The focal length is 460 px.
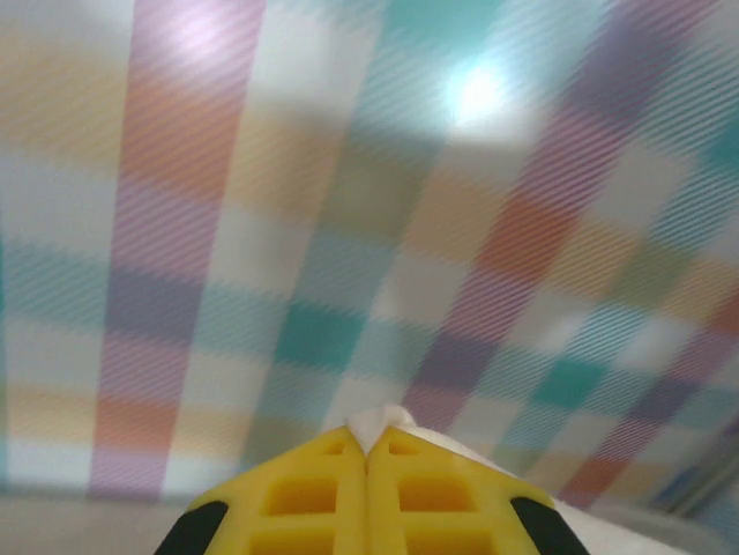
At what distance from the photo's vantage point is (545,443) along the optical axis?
66.7cm

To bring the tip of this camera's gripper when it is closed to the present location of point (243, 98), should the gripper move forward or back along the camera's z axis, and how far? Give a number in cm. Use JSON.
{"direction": "forward", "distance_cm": 27.0}

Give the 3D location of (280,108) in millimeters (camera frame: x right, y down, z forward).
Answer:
(-68, -140, 371)

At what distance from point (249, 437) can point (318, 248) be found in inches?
10.98

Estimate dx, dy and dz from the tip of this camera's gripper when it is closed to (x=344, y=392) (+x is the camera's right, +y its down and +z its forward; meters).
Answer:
(-0.023, 0.103, 0.459)

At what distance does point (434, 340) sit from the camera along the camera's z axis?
52.9cm

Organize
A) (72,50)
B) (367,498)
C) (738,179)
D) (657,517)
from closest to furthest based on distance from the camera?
(367,498) → (72,50) → (738,179) → (657,517)

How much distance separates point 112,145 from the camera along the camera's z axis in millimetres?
367

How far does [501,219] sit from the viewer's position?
1.496 ft

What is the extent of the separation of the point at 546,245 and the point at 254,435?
1.356 feet

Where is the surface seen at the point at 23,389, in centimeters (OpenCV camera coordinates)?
(-36.3, 11.8, 48.0)

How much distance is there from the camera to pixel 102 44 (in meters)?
0.330

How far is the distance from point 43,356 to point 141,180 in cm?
22.9

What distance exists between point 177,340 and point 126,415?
0.423 ft

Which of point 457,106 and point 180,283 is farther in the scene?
point 180,283

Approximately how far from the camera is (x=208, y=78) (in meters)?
0.351

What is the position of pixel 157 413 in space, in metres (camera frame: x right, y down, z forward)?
(-0.239, 0.156, 0.525)

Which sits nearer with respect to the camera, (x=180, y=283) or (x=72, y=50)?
(x=72, y=50)

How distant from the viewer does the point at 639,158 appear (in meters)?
0.442

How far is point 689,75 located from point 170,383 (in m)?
0.601

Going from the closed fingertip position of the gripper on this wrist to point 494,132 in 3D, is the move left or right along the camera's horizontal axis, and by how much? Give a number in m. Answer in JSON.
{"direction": "right", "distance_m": 0.118}

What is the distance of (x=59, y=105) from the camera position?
1.136 feet

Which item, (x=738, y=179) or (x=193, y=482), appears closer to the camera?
(x=738, y=179)

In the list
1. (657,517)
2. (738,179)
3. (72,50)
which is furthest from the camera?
(657,517)

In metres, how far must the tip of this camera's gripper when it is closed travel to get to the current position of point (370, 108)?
0.339

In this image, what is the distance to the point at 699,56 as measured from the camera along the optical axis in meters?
0.397
